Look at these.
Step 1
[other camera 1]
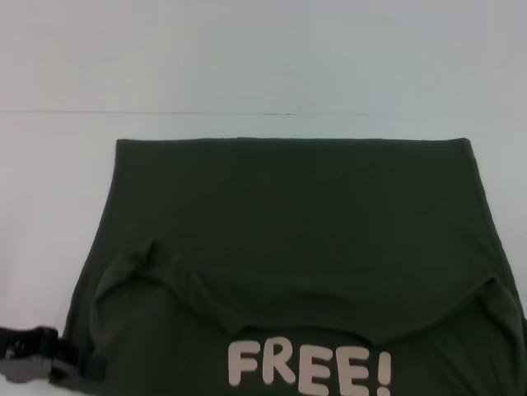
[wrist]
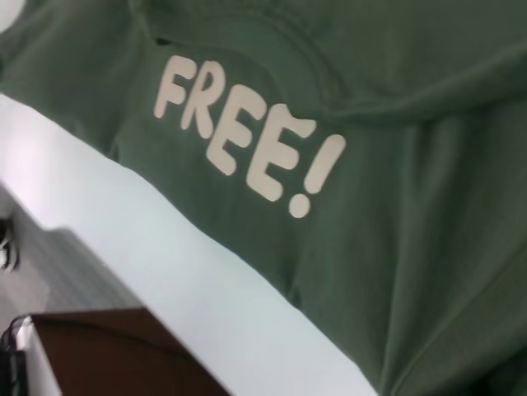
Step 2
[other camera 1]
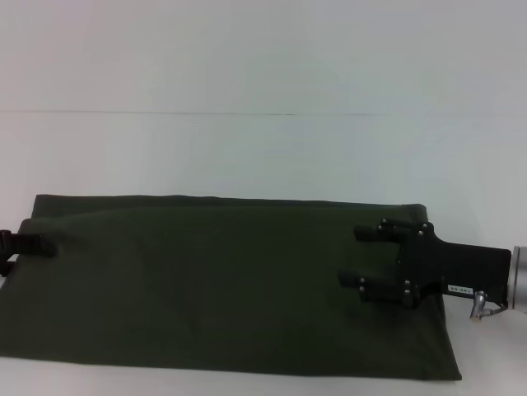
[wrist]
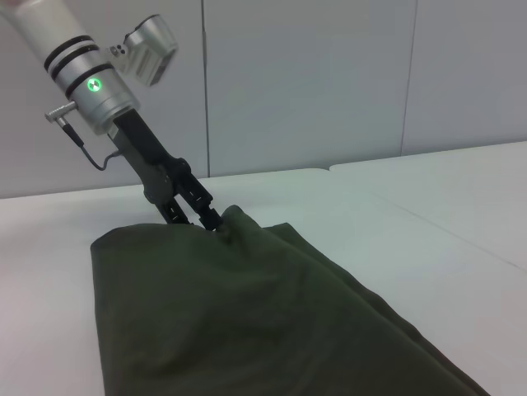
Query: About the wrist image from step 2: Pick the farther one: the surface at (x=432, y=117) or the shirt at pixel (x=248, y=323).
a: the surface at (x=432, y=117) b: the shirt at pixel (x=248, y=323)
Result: a
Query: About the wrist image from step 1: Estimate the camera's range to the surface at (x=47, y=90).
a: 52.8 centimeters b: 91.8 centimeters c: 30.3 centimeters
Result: a
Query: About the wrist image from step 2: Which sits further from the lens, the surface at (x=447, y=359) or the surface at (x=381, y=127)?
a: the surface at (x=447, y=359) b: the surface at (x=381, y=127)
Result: b
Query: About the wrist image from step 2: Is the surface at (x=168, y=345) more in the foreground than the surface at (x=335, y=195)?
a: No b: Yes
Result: b
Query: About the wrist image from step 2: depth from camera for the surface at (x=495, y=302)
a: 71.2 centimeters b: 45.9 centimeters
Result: b
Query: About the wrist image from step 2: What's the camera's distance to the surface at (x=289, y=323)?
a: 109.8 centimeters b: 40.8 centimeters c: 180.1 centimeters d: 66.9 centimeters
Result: b
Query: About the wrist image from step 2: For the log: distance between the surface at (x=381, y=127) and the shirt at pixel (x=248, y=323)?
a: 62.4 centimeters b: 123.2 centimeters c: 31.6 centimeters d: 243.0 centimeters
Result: a
